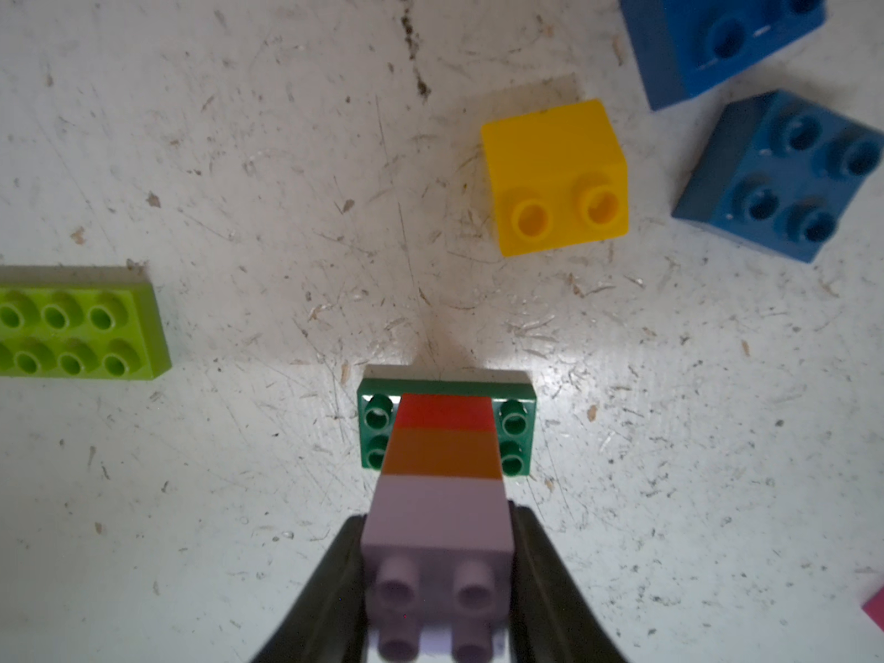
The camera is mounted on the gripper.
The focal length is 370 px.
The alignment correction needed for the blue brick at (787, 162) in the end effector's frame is 9 centimeters right and 8 centimeters up.
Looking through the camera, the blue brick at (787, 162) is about 10 centimeters away.
